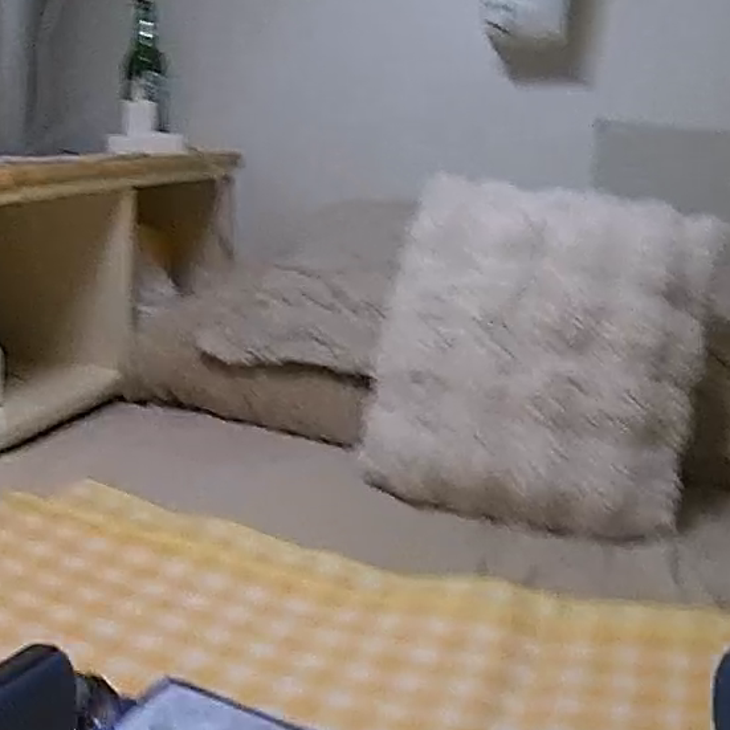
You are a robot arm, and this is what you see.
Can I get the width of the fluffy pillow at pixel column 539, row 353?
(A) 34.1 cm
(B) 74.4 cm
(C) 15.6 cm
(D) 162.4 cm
A
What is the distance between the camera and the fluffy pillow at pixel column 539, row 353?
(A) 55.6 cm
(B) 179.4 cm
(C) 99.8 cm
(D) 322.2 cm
C
